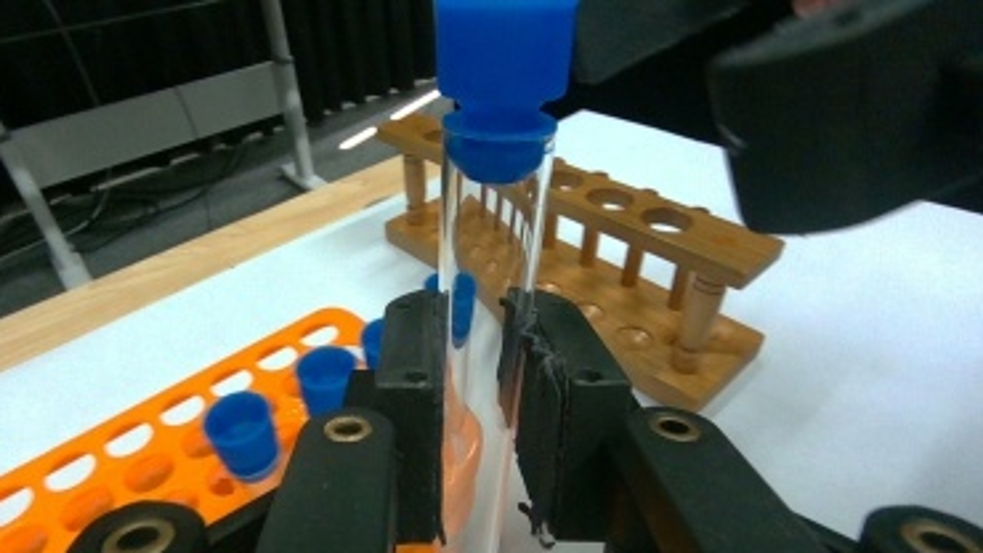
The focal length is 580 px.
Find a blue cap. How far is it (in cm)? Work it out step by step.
Position in the image: (240, 432)
Opposite edges: (232, 394), (251, 479)
Size in the image = √((251 − 232)² + (479 − 394)²) = 87 px
True size ≈ 2.2 cm
Distance from the camera = focal length × true size ÷ size in the image = 580 × 2.2 ÷ 87 = 14.7 cm
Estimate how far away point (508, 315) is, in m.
0.073
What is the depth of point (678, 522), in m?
0.057
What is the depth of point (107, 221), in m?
1.807
